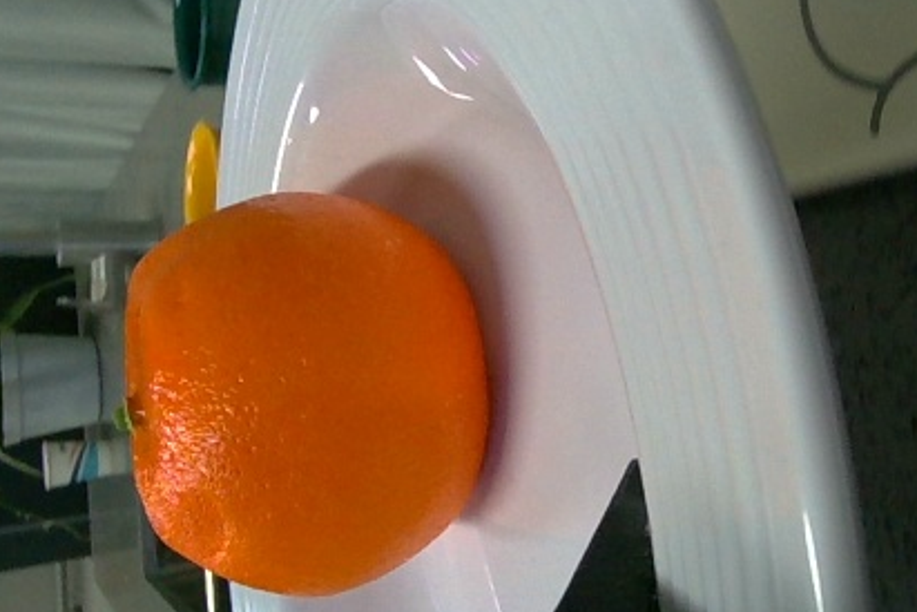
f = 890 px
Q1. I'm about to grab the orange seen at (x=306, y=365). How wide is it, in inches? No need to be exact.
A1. 2 in

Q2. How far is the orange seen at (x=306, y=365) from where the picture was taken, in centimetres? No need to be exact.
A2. 14 cm

